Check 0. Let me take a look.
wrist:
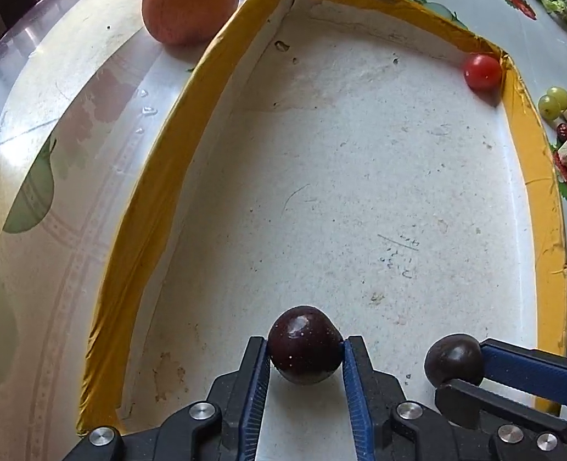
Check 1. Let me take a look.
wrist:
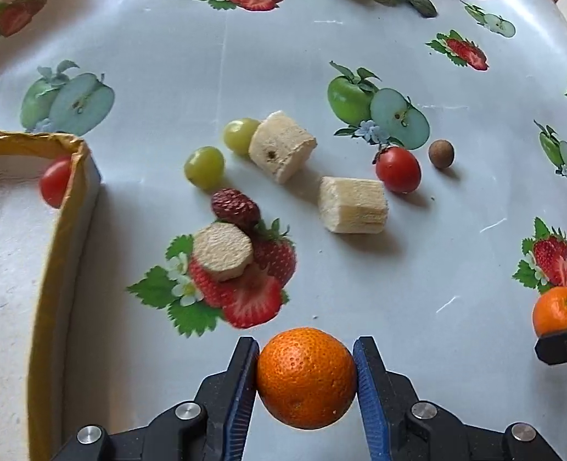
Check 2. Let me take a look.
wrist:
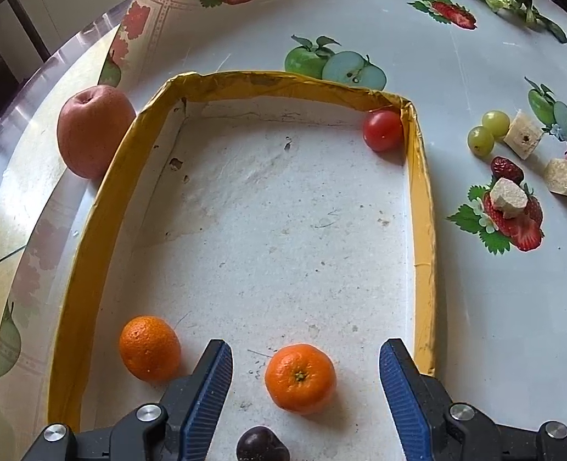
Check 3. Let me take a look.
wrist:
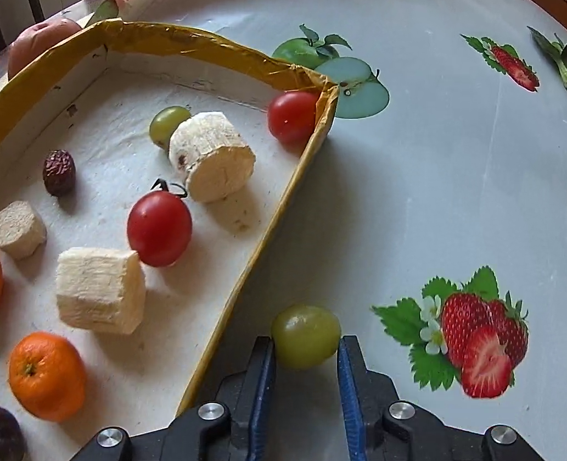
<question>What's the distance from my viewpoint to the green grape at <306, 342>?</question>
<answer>about 4.3 in</answer>
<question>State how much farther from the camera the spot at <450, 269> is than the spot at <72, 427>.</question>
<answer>about 2.0 in</answer>
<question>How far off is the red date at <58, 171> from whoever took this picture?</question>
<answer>about 5.6 in</answer>
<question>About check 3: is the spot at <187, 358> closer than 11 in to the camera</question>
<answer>yes</answer>
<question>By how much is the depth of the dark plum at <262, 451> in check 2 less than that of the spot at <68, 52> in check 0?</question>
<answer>4.8 in</answer>
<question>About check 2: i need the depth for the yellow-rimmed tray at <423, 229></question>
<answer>about 7.0 in</answer>
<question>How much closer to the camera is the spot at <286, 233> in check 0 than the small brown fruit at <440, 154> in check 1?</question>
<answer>3.1 in</answer>
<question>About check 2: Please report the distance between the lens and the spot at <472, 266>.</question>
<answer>about 7.9 in</answer>
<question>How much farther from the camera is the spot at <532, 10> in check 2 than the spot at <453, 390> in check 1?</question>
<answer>6.4 in</answer>
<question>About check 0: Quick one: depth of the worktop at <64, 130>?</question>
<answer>about 5.3 in</answer>
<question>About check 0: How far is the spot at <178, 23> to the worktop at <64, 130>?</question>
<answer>about 4.1 in</answer>
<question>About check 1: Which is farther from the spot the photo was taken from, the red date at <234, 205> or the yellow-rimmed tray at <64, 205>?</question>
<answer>the red date</answer>
